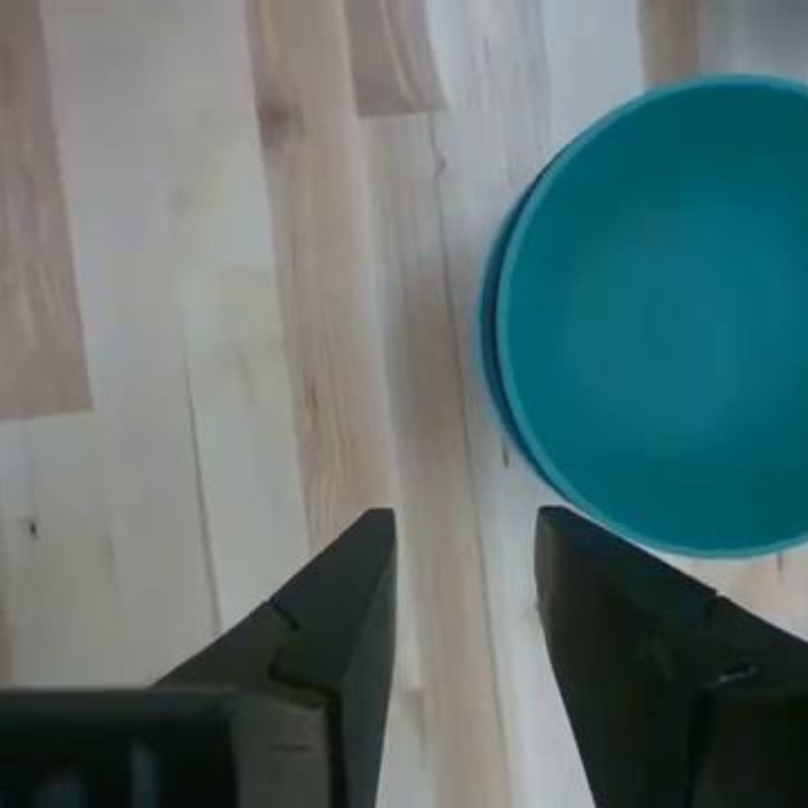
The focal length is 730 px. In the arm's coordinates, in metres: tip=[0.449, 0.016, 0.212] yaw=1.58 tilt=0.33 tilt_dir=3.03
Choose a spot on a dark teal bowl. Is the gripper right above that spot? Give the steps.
Dark teal bowl: at (726, 315)
Going straight down, the gripper lands at: (397, 431)
Error right in the image ~ 0.126 m
Error up in the image ~ 0.049 m
Image right, in the arm's axes = (cos(yaw), sin(yaw)) = (cos(1.58), sin(1.58)) = (-0.009, 1.000)
Image up, in the arm's axes = (-sin(yaw), cos(yaw)) = (-1.000, -0.009)
Move = error right * image right + error up * image up = 0.126 * (-0.009, 1.000) + 0.049 * (-1.000, -0.009) = (-0.050, 0.126) m
Target = tip + move = (0.449, 0.016) + (-0.050, 0.126) = (0.399, 0.142) m
Distance to move = sqrt((-0.050)**2 + 0.126**2) = 0.136 m
Lined up (within 0.02 m)? 0.136 >= 0.02, so no
